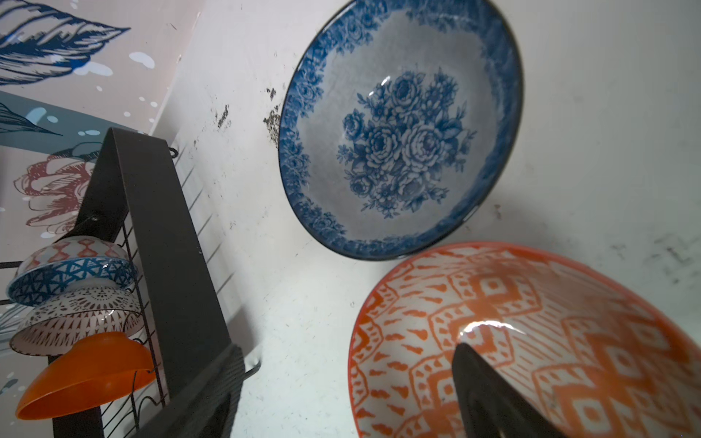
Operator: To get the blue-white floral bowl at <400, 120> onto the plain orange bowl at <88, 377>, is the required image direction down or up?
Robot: down
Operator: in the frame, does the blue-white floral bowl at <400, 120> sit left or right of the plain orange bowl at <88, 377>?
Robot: right
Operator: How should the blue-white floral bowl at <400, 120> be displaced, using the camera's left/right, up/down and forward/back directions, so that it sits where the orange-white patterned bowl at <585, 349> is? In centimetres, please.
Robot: right 6.6, down 10.8, back 5.3
